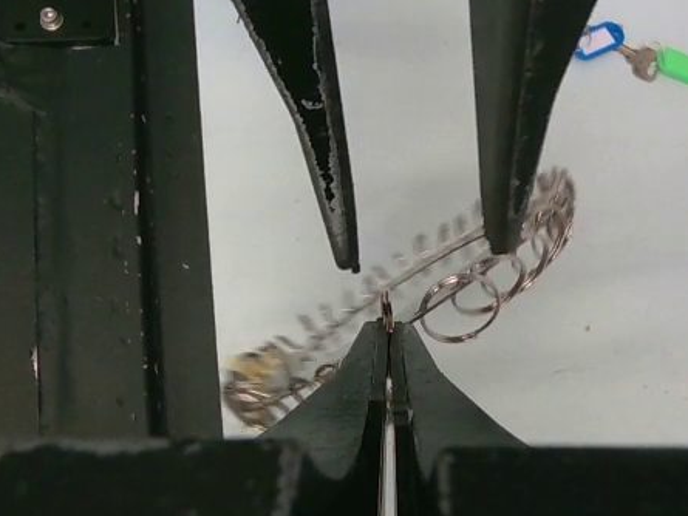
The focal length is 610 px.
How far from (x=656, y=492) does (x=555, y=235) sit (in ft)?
1.334

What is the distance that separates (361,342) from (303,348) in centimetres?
26.8

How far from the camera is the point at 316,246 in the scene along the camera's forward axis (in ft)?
1.314

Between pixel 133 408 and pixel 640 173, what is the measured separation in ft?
1.250

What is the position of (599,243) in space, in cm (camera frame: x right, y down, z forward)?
(18.2, -1.0, 41.6)

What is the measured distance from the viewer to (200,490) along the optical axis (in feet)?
0.110

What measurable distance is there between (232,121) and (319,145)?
1.005 ft

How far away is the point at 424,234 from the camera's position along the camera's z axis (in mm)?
407

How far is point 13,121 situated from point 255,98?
0.495 feet

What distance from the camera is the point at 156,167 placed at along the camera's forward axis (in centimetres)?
40.6

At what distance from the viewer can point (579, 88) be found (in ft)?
1.439

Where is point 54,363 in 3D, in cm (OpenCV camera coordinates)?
(-17.0, 6.3, 36.9)

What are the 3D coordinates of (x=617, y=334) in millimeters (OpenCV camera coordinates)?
(190, 53, 405)

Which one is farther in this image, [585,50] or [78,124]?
[585,50]

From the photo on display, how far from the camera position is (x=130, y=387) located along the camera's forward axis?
1.218ft

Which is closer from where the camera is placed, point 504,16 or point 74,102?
point 504,16

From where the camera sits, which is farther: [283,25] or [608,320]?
[608,320]

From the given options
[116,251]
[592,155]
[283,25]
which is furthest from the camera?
[592,155]

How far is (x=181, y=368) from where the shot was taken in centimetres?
38.1

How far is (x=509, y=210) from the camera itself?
4.93 inches

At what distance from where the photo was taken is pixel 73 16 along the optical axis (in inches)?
16.06

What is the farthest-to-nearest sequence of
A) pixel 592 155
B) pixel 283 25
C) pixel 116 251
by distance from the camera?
pixel 592 155 > pixel 116 251 > pixel 283 25
